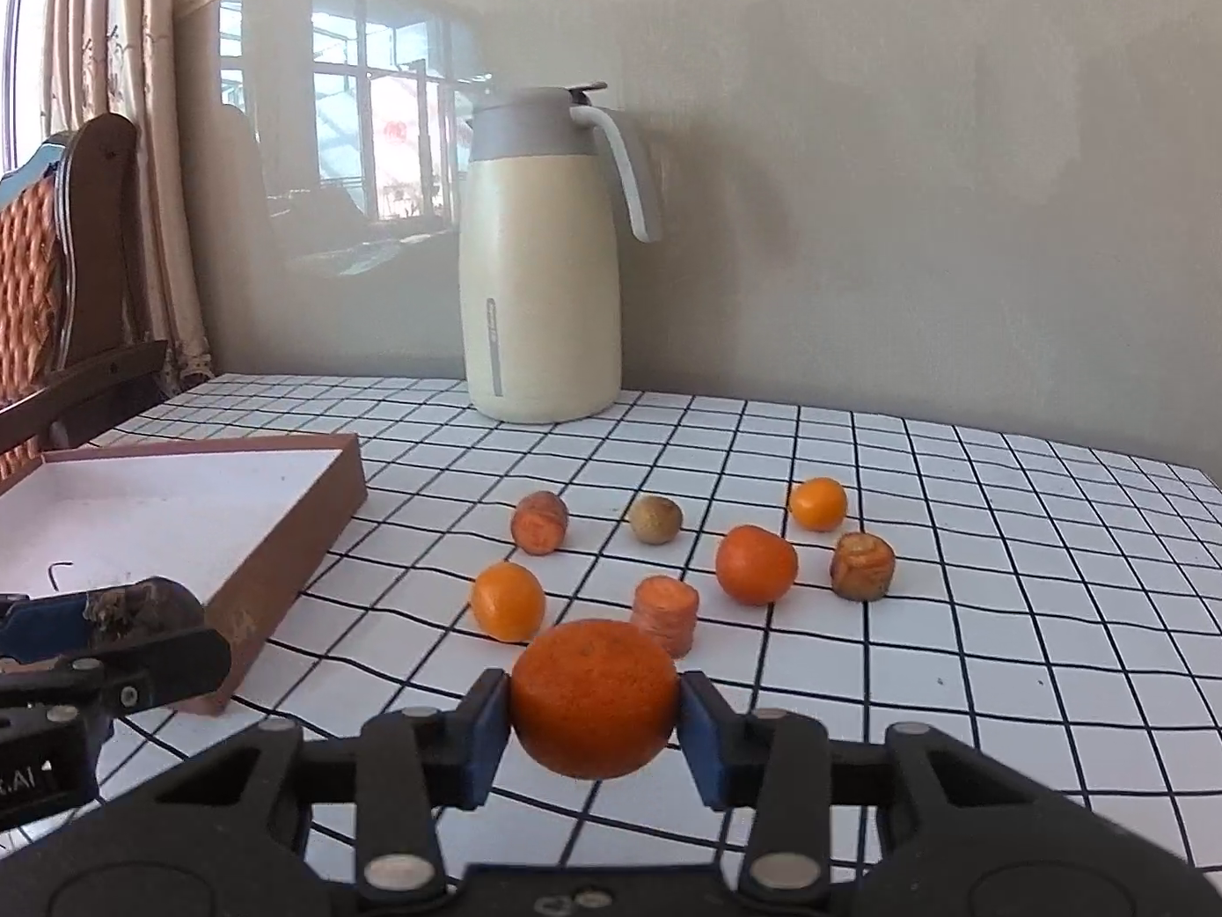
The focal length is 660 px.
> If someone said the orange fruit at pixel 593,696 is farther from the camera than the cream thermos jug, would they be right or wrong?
Wrong
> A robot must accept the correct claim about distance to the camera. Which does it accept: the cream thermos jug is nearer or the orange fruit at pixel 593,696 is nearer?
The orange fruit is nearer
